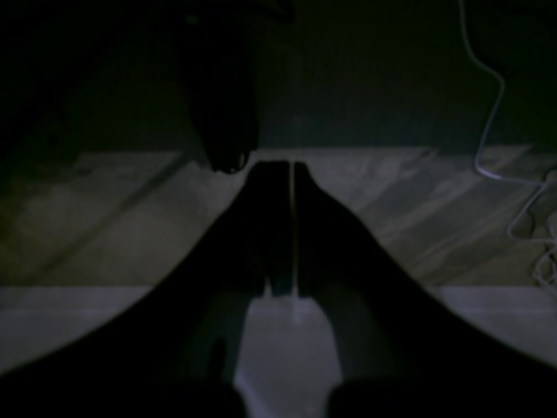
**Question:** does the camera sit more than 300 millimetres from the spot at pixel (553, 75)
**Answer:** yes

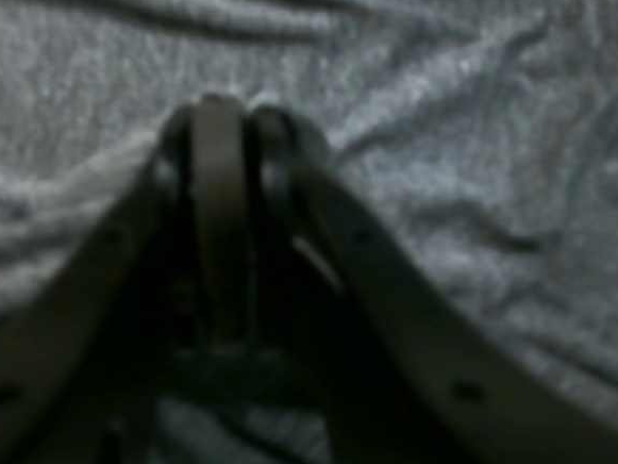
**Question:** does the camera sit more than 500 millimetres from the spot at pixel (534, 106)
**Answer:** no

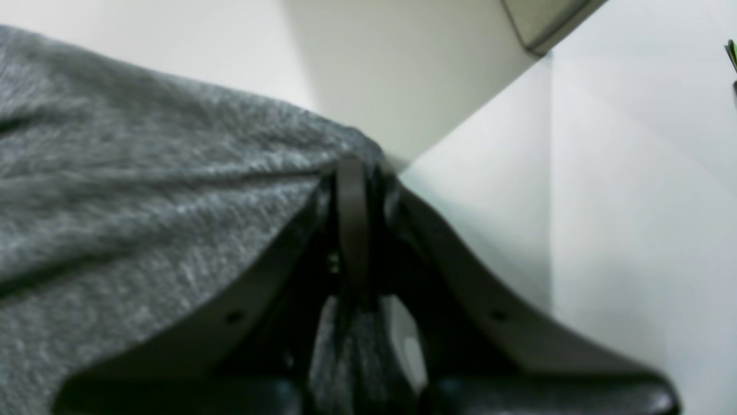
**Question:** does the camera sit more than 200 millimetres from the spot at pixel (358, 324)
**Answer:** no

